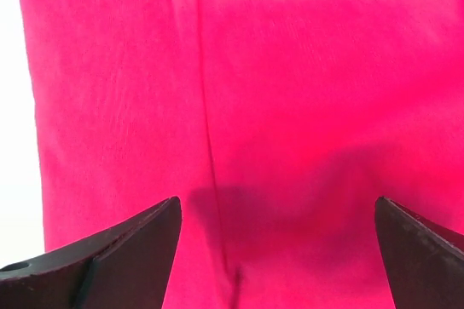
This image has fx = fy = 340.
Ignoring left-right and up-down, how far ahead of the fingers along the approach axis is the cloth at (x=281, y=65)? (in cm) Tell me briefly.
4.8 centimeters along the approach axis.

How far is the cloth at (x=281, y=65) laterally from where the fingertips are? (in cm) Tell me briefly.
From here, 0.2 centimeters to the right.

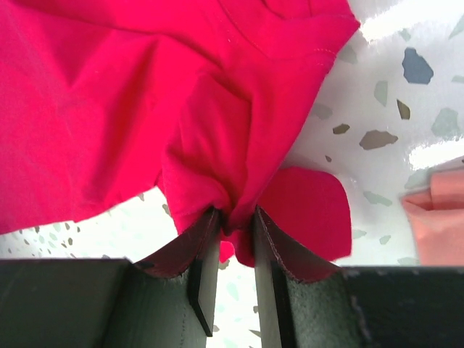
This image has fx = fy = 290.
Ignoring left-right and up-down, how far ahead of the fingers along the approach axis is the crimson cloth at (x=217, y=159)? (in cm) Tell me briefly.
3.0 centimeters along the approach axis.

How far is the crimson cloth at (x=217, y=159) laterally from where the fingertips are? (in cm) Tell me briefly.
From here, 1.0 centimeters to the left.

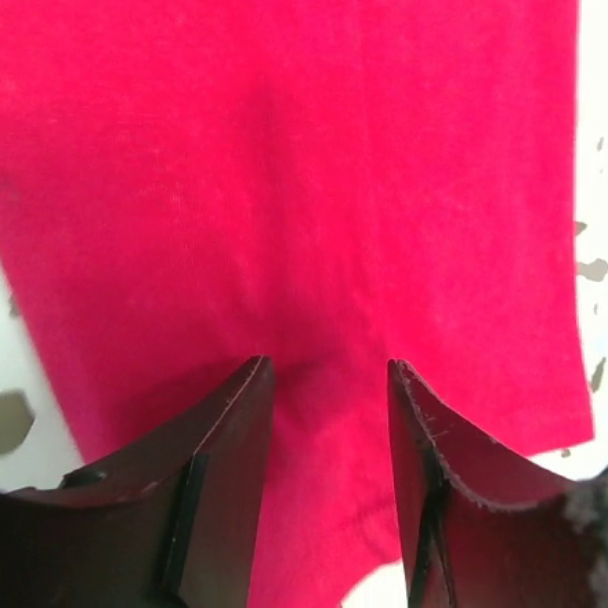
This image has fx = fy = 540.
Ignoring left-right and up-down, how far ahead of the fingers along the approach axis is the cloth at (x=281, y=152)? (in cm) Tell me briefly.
4.7 centimeters along the approach axis.

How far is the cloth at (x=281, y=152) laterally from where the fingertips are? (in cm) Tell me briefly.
From here, 1.3 centimeters to the left.

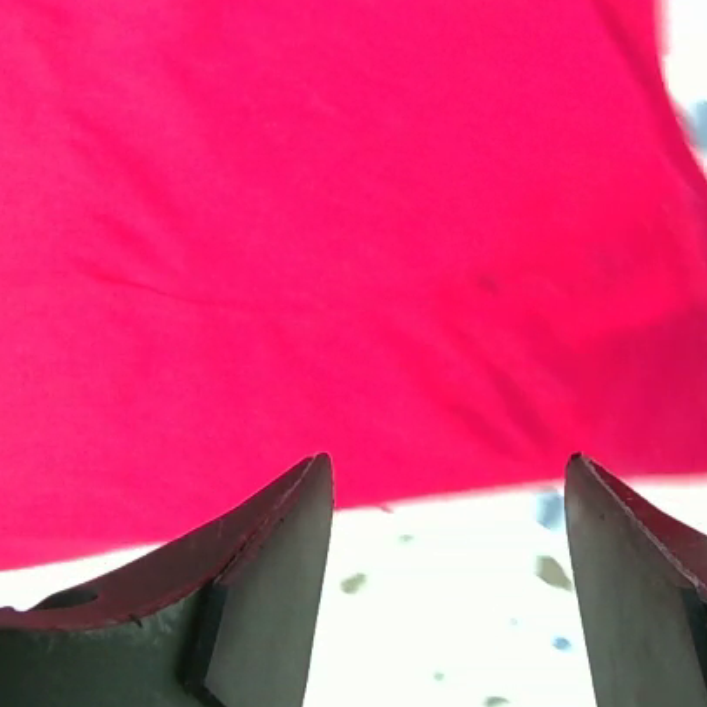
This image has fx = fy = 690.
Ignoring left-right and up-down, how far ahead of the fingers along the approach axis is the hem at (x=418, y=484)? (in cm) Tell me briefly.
5.6 centimeters along the approach axis.

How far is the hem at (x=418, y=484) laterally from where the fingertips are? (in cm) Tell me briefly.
From here, 1.1 centimeters to the left.

